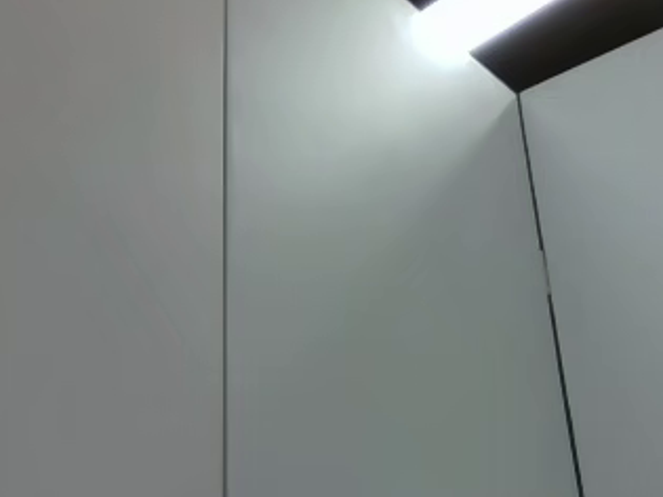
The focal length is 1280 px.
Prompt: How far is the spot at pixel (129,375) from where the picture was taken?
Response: 67.1 cm

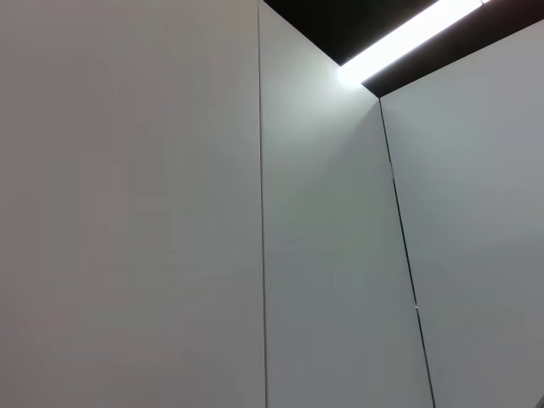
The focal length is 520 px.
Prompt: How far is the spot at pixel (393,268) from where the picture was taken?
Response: 100.5 cm

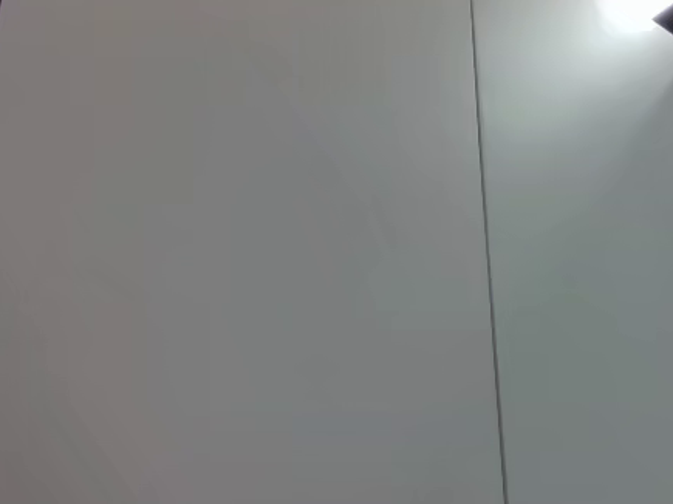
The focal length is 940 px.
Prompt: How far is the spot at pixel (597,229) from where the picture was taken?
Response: 89.6 cm

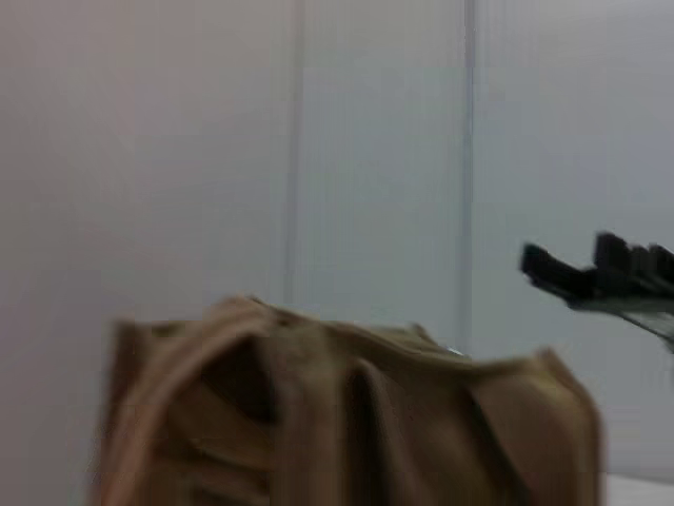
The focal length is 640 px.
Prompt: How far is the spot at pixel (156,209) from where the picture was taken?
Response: 52.5 cm

